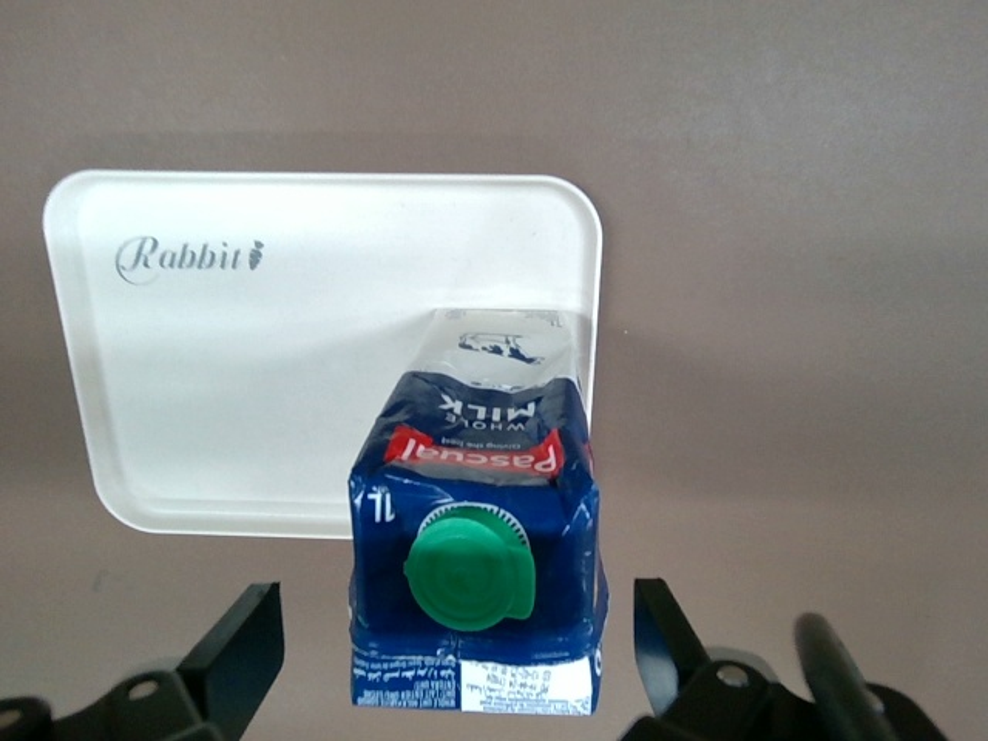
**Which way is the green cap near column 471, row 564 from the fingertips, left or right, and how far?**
0.4 cm right.

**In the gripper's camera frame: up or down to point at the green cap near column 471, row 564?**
Up.

